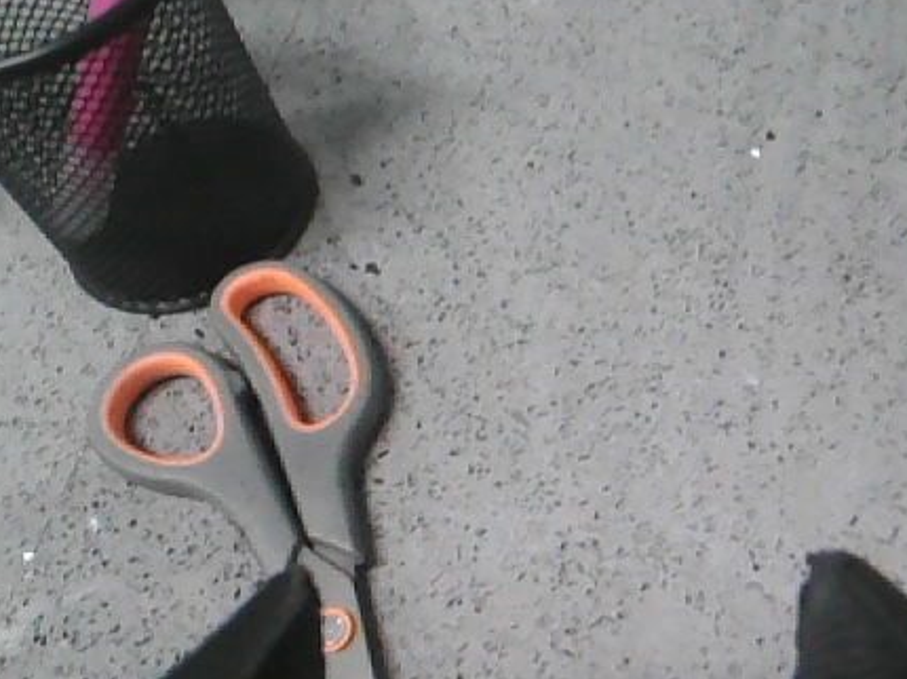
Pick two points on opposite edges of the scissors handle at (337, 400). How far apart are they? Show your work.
Actual size ≈ 3.4 cm
Endpoints: (270, 430), (388, 379)
Size in the image = sqrt((388 - 270)^2 + (430 - 379)^2) = 129 px
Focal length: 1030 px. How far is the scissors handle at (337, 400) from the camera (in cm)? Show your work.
Distance from the camera = focal length * actual size / size in the image = 1030 * 3.4 / 129 = 27.1 cm
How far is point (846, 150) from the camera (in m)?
0.318
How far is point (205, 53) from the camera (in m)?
0.277
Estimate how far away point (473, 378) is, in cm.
29.2
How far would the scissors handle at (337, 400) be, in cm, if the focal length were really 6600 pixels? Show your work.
Distance from the camera = focal length * actual size / size in the image = 6600 * 3.4 / 129 = 174.0 cm
